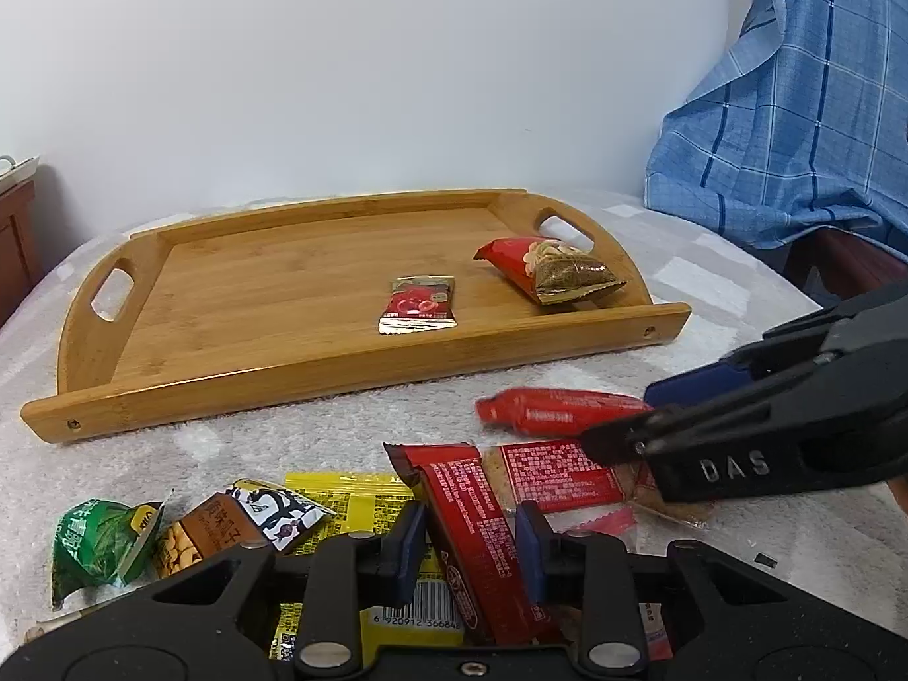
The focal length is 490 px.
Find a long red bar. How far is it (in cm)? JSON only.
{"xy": [476, 525], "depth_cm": 14.6}
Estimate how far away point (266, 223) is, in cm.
38.7
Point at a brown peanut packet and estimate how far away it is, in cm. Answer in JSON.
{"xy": [238, 519], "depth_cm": 14.9}
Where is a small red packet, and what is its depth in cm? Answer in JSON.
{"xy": [419, 304], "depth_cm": 26.4}
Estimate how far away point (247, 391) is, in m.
0.210
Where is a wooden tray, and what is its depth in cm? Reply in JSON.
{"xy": [244, 373], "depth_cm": 20.4}
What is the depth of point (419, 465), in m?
0.162
